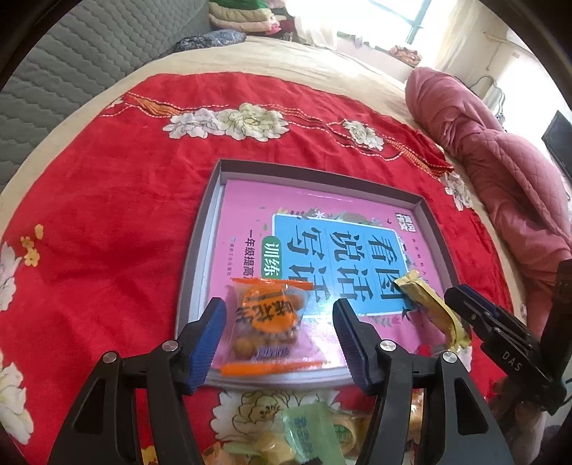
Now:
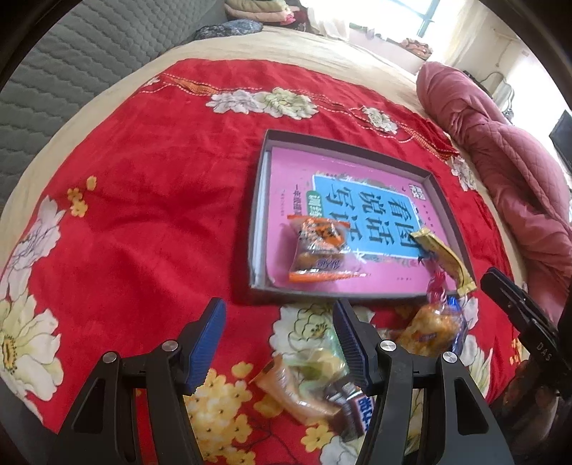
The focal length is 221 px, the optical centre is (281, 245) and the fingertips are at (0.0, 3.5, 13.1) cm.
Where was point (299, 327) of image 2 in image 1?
[245, 411]
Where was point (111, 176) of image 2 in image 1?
[56, 224]
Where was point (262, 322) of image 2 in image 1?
[200, 406]
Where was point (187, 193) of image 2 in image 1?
[124, 247]
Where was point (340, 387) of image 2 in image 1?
out of view
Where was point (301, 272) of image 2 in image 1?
[239, 361]
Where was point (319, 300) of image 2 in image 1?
[265, 386]
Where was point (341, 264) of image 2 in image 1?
[291, 350]
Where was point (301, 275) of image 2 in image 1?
[239, 366]
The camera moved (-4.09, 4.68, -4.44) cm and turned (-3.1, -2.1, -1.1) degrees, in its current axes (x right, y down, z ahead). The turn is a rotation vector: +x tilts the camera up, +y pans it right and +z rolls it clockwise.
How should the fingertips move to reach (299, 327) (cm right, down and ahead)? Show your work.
Same point in image 1: (245, 411)
Lens distortion: too large to triangulate
Depth ~ 18.3 cm
Right of the camera ~ 1.6 cm
Down from the camera ~ 7.2 cm
From the fingertips = (right, down, depth) - fingertips = (1.6, 7.2, 18.3) - (0.0, 3.5, 13.1) = (1.6, 3.7, 5.2) cm
Is that point where the fingertips would close? no
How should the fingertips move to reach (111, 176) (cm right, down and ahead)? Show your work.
Same point in image 1: (56, 224)
Lens distortion: too large to triangulate
Depth ~ 20.0 cm
Right of the camera ~ -20.6 cm
Down from the camera ~ -8.3 cm
From the fingertips = (right, down, depth) - fingertips = (-20.6, -8.3, 20.0) - (0.0, 3.5, 13.1) = (-20.6, -11.8, 6.9) cm
Is that point where the fingertips would close? no
